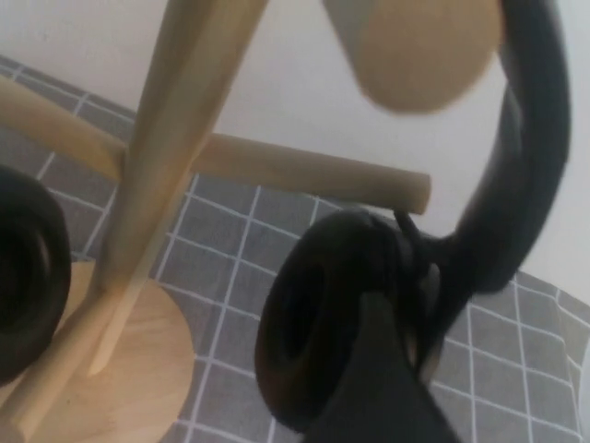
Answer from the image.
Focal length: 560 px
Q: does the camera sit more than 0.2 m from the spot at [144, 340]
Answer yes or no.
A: yes
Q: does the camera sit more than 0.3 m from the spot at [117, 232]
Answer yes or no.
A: no
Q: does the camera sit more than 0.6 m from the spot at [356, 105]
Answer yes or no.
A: no
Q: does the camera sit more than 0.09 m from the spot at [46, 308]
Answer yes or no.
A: yes
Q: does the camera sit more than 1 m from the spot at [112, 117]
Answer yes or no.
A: no
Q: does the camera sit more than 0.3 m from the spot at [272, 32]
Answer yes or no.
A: yes
